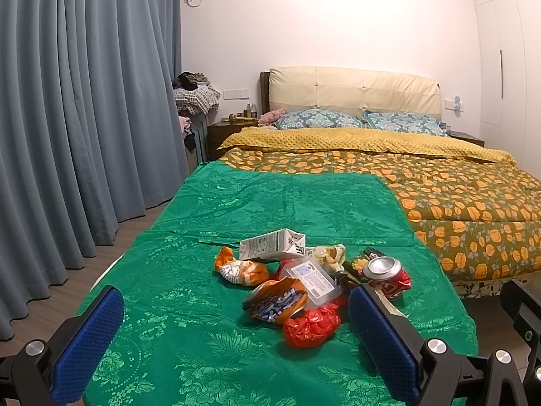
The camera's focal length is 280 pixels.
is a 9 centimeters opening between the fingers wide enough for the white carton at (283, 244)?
Yes
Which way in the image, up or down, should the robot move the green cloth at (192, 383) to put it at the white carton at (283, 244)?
Up
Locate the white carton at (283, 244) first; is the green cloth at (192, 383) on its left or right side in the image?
Left
